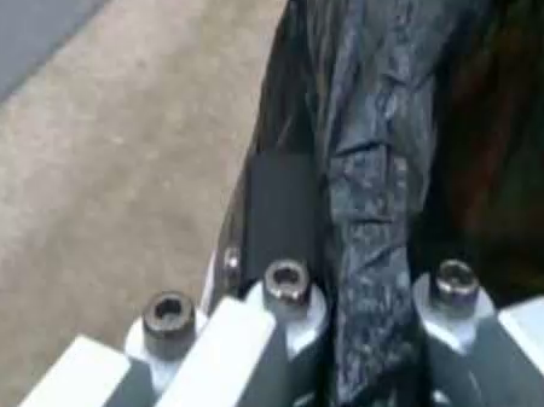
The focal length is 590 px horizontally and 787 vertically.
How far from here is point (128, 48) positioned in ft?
1.923

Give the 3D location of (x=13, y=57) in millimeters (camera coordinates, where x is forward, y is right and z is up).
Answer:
(524, -232, 99)

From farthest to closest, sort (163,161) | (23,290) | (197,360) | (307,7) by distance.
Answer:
(163,161) → (23,290) → (307,7) → (197,360)

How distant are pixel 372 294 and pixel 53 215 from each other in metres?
0.457

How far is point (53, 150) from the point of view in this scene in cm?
52.9

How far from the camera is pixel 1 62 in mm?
513

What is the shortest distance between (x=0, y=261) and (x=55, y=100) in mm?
129

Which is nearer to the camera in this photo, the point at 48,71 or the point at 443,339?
the point at 443,339

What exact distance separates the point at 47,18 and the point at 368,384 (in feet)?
1.706

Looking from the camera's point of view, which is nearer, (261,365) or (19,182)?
(261,365)

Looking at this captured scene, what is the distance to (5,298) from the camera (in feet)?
1.542

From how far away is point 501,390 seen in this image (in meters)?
0.084

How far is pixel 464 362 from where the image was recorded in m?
0.091

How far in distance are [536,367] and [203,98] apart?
51.6 centimetres

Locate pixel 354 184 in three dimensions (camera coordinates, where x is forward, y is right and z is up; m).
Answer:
(0.099, 0.014, 0.003)

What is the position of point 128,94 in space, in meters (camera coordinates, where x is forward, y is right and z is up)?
(0.565, -0.138, 0.079)

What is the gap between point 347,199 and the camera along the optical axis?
9.8cm

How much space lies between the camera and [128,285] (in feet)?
1.600

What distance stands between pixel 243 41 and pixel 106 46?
0.139 meters

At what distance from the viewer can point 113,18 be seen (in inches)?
23.57

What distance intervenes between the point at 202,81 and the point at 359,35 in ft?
1.603

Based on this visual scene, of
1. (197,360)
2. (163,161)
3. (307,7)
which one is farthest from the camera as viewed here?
(163,161)

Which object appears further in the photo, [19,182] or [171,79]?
[171,79]
